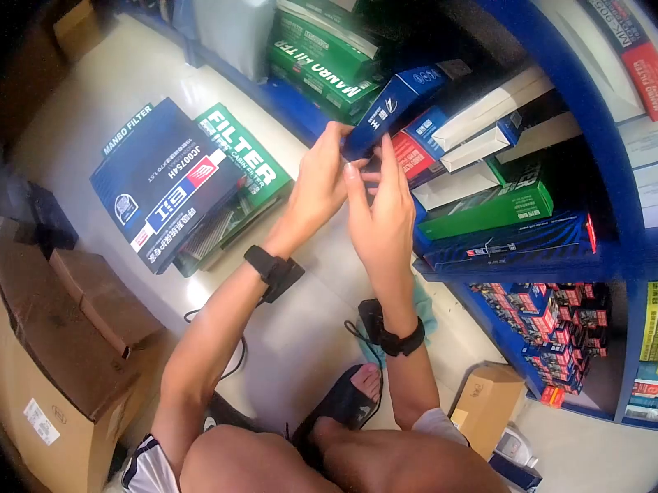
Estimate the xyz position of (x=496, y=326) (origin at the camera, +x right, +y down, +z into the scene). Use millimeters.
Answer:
(480, 227, 582)

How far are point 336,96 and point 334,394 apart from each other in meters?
0.617

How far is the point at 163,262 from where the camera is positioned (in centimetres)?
31.9

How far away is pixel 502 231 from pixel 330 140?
277mm

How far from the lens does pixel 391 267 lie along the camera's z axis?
0.263 meters

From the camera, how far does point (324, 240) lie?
0.563m

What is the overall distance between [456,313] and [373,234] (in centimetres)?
52.2

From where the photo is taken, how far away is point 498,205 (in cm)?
31.3

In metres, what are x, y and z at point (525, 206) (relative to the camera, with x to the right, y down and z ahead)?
(0.262, -0.058, 0.262)

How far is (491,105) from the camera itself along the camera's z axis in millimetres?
200

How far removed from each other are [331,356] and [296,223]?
0.361 meters

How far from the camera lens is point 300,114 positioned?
49.6cm

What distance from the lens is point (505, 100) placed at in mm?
184

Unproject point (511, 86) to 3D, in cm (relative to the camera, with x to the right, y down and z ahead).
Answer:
(17.9, -16.5, 16.6)

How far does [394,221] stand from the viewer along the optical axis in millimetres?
258

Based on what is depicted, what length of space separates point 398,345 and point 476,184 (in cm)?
30.2

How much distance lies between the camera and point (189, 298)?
475 mm

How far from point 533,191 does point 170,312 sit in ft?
2.248
